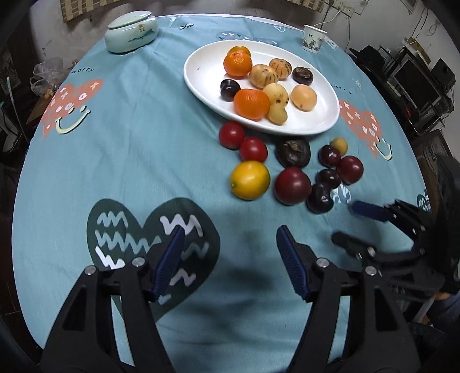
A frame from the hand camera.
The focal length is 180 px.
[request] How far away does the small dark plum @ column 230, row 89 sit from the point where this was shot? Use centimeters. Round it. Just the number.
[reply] 21
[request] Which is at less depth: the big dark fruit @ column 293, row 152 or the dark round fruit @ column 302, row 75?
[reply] big dark fruit
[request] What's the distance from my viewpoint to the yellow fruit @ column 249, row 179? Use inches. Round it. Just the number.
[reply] 6
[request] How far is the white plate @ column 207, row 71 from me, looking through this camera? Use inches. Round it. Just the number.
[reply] 10
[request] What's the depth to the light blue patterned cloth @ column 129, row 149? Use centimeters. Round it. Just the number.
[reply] 18
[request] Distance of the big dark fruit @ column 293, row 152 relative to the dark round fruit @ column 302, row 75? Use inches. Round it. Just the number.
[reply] 7
